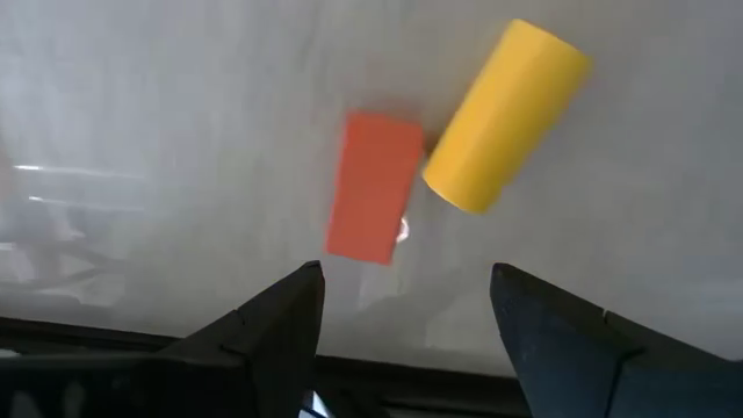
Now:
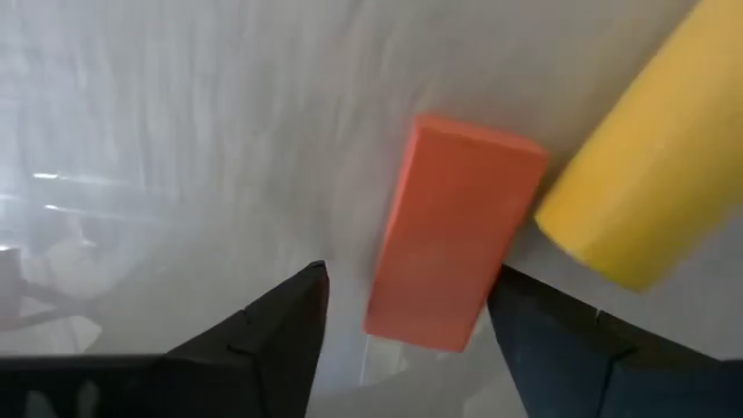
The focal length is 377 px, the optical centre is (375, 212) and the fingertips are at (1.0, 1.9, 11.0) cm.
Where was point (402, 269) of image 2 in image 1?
[346, 212]
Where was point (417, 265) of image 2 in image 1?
[355, 209]
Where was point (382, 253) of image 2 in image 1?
[333, 205]
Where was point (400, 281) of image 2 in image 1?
[346, 222]
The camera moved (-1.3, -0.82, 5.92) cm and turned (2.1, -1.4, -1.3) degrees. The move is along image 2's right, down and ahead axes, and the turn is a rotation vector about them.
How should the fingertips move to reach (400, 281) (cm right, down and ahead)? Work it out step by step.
Match in image 1: (346, 222)
Lens distortion: small
Without the rotation = (346, 222) rotated by (-2.1, 1.4, 1.3) degrees = (355, 235)
Shift in y = 235 - 281 = -46 px
Pixels from centre = 235 - 212 = 23 px
Depth = (focal length · move down - pixels from centre · move ahead) / shift = (377 · (-0.82) - 23 · 5.92) / (-46) = (-309.14 - 136.16) / (-46) = -445.3 / (-46) = 9.7 cm
Right of the camera = (x - centre x) · depth / focal length = (400 - 375) · 9.7 / 377 = 0.6 cm
Down from the camera = (y - centre y) · depth / focal length = (281 - 212) · 9.7 / 377 = 1.8 cm
Offset = (right, down, depth) - fingertips = (0.6, 1.8, 9.7) - (1.0, 1.9, 11.0) = (-0.4, -0.1, -1.3) cm
Between the fingers? yes
